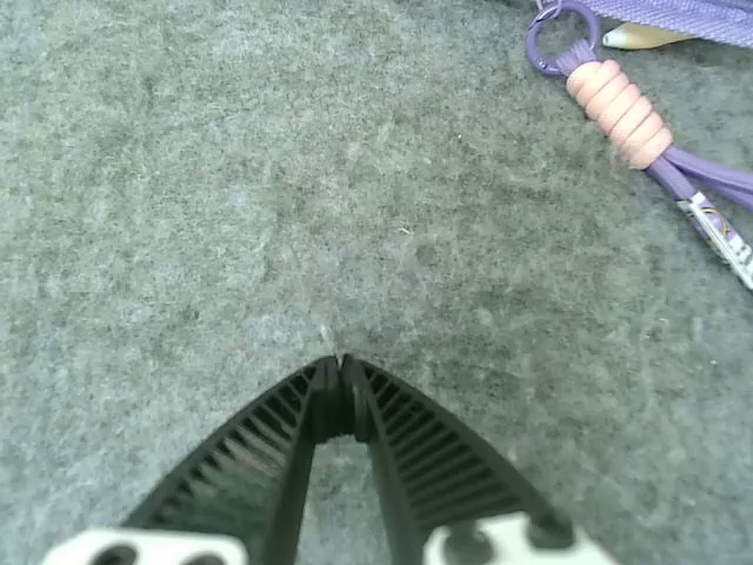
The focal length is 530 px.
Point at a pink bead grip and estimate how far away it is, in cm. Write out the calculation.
Location: (621, 105)
Edge pixels: (583, 64), (657, 157)
Size in pixels = √((657 − 583)² + (157 − 64)²) = 119 px
Physical size ≈ 3.9 cm
Depth = focal length × physical size / size in pixels = 530 × 3.9 / 119 = 17.4 cm
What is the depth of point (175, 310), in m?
0.159
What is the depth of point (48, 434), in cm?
14.8
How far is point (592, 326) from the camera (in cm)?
16.2
